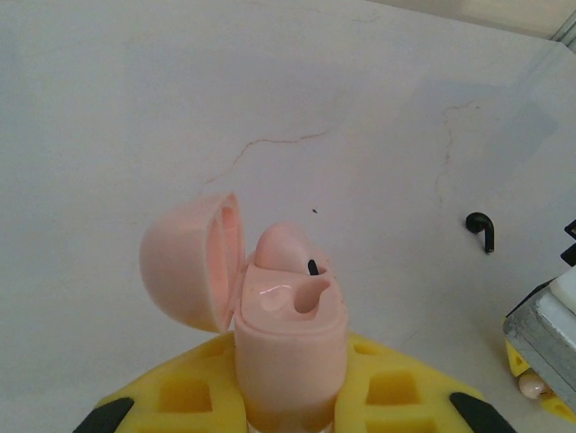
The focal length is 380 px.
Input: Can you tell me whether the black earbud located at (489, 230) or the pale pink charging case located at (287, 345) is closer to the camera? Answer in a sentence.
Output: Between the black earbud located at (489, 230) and the pale pink charging case located at (287, 345), the lens is nearest to the pale pink charging case.
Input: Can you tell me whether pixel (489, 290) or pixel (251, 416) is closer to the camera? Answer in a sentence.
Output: Between pixel (489, 290) and pixel (251, 416), the lens is nearest to pixel (251, 416).
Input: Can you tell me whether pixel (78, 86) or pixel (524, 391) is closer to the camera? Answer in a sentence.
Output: Between pixel (78, 86) and pixel (524, 391), the lens is nearest to pixel (524, 391).
